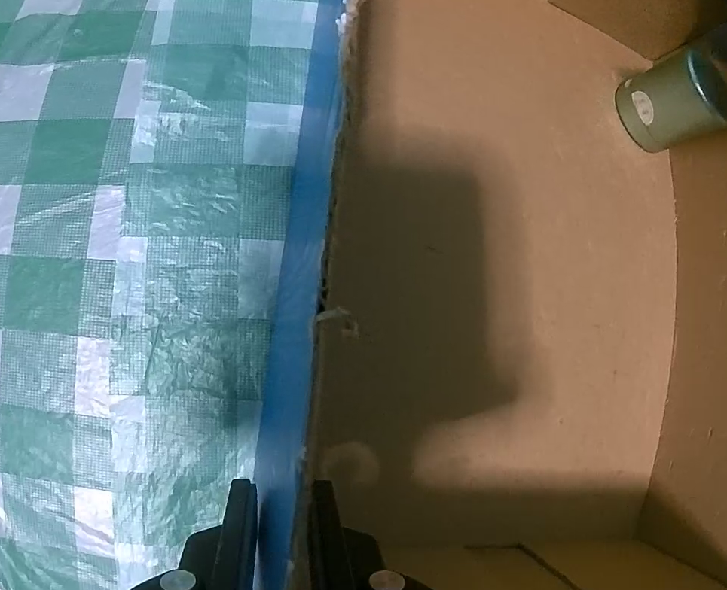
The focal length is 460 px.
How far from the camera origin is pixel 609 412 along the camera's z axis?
0.204 metres

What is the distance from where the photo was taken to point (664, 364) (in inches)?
8.55

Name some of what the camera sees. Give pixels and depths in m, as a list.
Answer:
- brown cardboard box (506, 318): 0.190 m

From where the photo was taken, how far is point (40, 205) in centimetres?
14.5

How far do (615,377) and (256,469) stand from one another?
17.6 cm

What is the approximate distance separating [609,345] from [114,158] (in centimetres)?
23.3

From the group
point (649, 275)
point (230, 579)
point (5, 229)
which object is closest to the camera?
point (230, 579)

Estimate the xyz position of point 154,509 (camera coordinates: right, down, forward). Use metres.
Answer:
(-0.077, 0.079, 0.146)

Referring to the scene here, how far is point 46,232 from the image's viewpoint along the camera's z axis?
0.474 ft

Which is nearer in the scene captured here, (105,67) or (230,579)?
(230,579)

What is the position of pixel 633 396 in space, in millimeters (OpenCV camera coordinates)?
(144, 45, 209)

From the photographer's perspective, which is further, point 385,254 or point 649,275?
point 649,275

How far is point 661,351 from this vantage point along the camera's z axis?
0.712 ft

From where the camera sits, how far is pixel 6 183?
141 mm

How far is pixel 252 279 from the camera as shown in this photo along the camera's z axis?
16.3 centimetres

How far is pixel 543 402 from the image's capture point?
19.3cm

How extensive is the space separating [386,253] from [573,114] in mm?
137

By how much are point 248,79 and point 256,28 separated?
0.029 m
